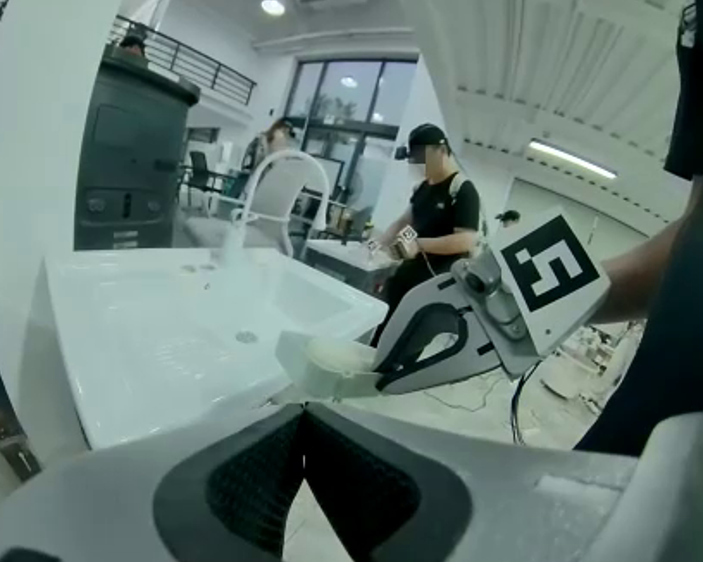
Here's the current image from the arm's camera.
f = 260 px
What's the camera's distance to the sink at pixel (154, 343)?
About 27.9 centimeters from the camera.

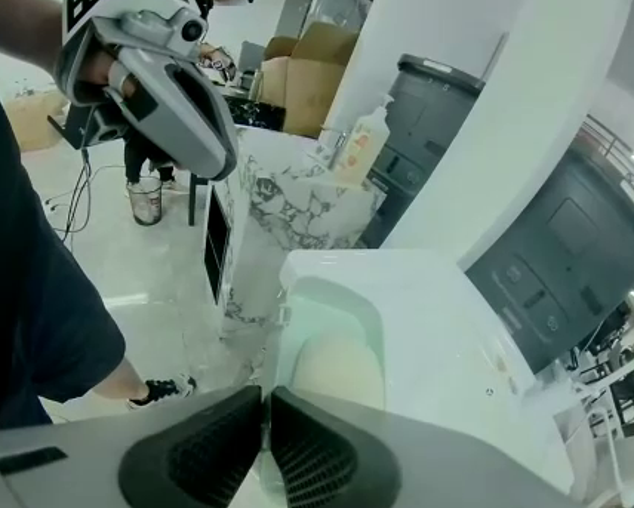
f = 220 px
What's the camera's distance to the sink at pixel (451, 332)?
About 37.6 centimeters from the camera.

